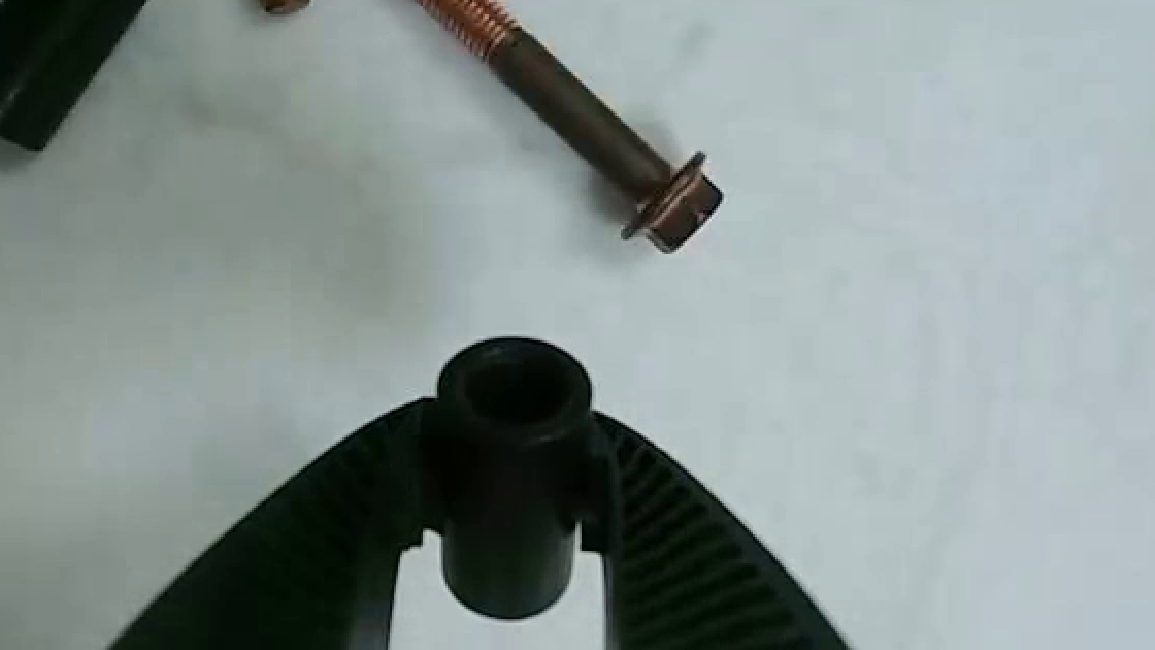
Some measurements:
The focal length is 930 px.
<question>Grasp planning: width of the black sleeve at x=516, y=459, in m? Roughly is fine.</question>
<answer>Just about 0.02 metres.</answer>
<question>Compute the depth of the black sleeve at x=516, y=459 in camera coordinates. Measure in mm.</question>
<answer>Estimated at 118 millimetres.</answer>
